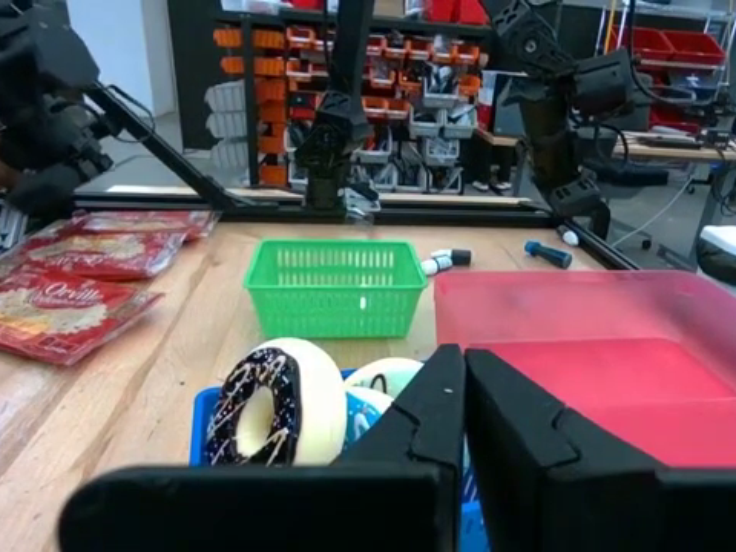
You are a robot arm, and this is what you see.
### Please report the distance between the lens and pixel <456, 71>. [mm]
2637 millimeters.

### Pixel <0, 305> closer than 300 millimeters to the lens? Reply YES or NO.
NO.

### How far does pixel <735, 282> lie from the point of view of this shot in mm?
1544 millimeters.

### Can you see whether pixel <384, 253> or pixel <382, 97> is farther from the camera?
Pixel <382, 97>.

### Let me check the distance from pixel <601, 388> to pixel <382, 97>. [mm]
2582 millimeters.

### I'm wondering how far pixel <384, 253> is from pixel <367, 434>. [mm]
455 millimeters.

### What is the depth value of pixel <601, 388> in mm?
385 millimeters.

